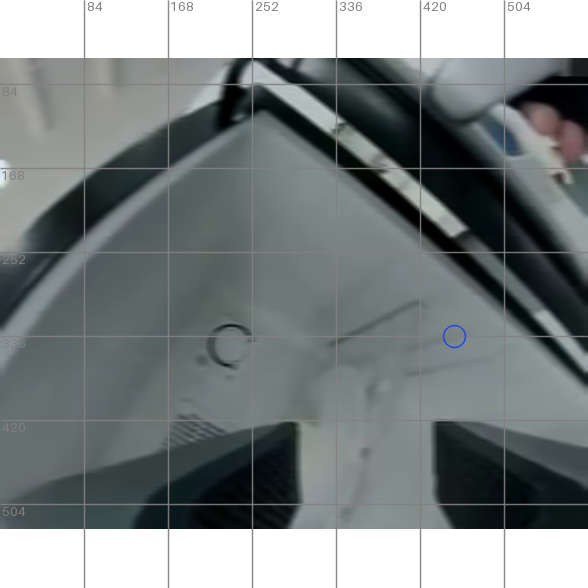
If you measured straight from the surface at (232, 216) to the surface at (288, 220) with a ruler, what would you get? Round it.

4 cm

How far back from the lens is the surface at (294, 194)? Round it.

16 cm

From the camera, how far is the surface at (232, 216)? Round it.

19 cm

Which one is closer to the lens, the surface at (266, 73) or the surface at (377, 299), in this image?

The surface at (266, 73)

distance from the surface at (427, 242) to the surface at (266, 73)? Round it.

13 cm

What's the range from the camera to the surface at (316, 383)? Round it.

29 cm

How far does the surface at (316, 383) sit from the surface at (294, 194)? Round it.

20 cm

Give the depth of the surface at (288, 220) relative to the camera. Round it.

18 cm

